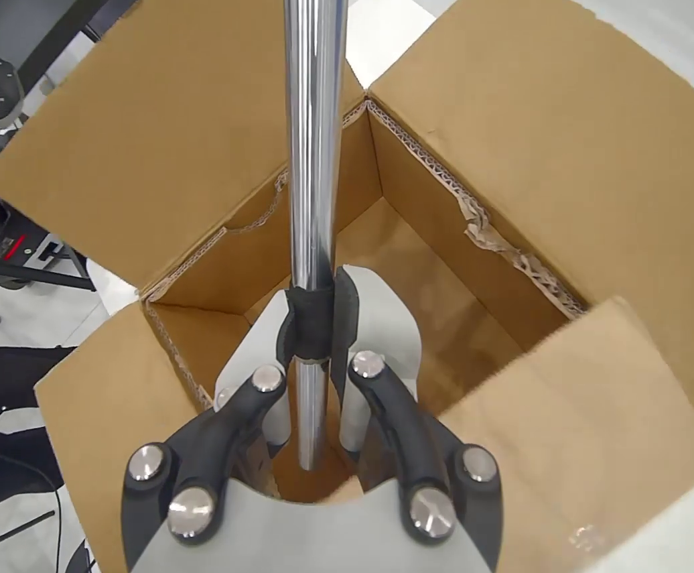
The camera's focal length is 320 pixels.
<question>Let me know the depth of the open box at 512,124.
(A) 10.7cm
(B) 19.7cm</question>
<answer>B</answer>
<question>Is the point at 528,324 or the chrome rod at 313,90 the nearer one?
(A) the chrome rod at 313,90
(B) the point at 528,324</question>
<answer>A</answer>
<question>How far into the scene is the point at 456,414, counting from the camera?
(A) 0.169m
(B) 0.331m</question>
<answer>A</answer>
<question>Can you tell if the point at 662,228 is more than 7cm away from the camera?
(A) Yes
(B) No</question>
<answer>A</answer>
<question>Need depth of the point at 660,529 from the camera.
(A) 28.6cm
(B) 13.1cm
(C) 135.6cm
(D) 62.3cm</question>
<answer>A</answer>
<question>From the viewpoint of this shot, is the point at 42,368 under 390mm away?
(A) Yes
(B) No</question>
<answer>B</answer>
